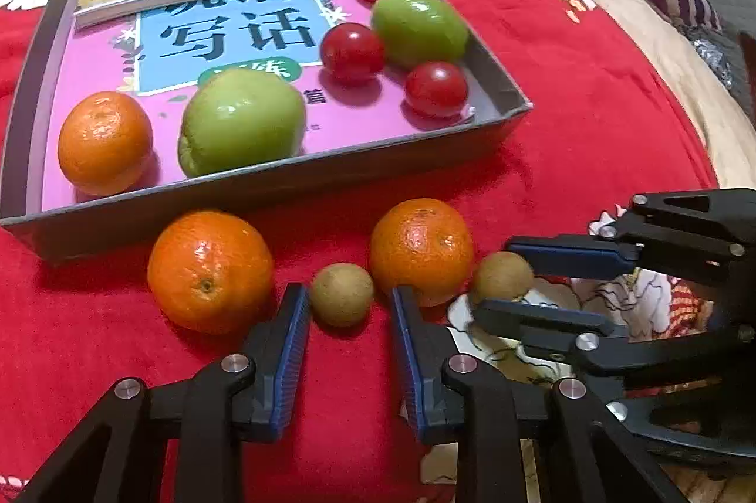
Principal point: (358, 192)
The camera defines the axes x right, y down, z forward. What's the position of the small brown kiwi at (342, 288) relative to it in metres? -0.004, 0.029, 0.118
